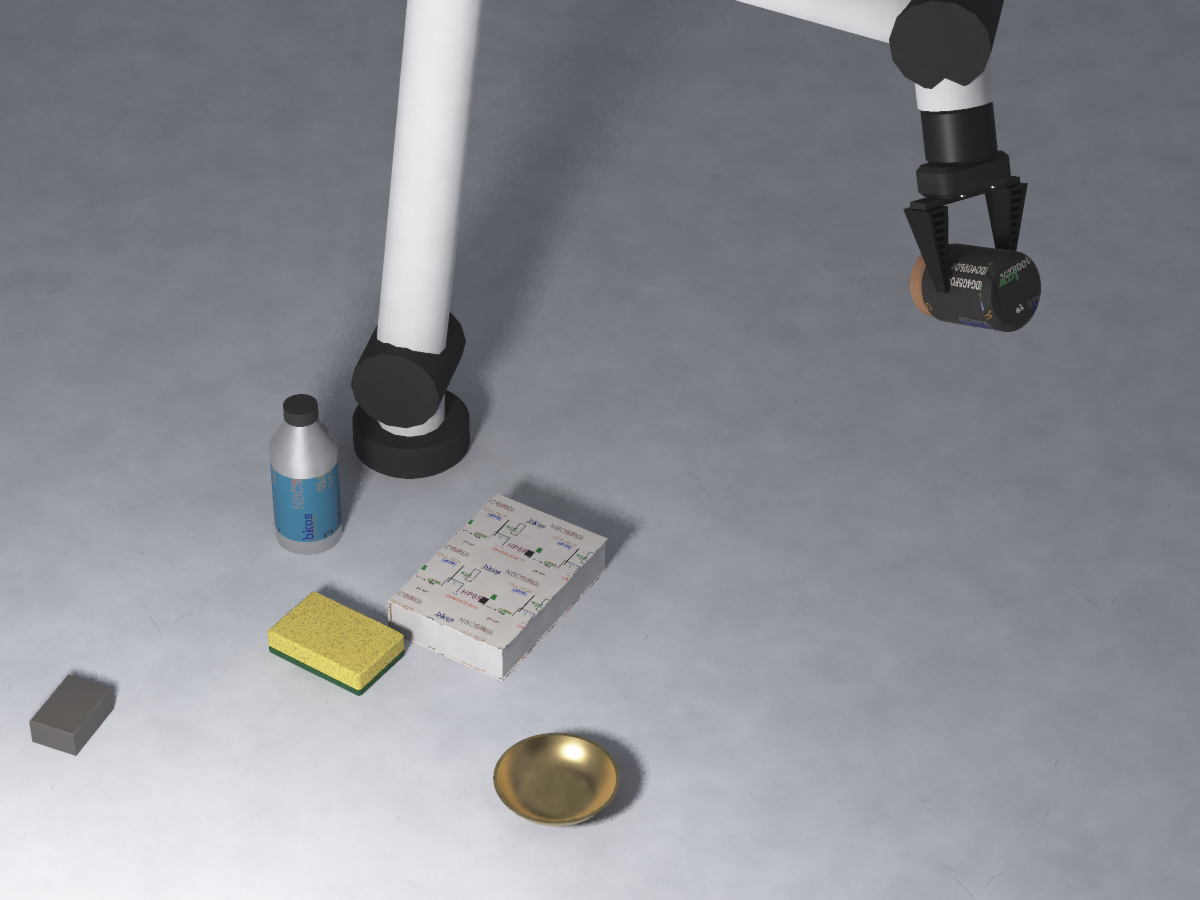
estimated depth of the block at (71, 715): 7.4 feet.
farther of the surface at (907, 138) and the bowl at (556, 779): The surface at (907, 138).
the jar at (980, 288) z distance from camera: 7.4 feet.
depth at the book at (498, 586): 7.8 feet.
